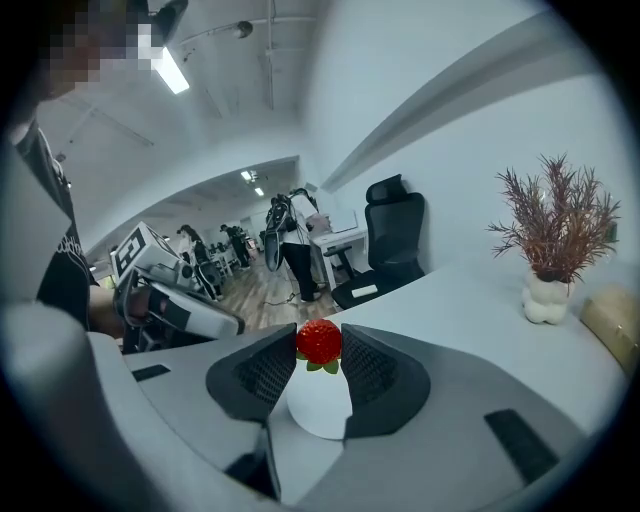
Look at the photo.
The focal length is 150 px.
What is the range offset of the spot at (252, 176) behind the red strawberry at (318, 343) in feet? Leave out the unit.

12.2

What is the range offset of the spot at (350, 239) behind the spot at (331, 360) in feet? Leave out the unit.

4.6

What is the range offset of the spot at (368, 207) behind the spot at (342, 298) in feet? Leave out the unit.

0.7

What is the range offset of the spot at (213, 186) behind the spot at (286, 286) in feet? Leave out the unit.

3.6

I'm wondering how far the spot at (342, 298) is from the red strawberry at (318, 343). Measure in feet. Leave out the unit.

3.1

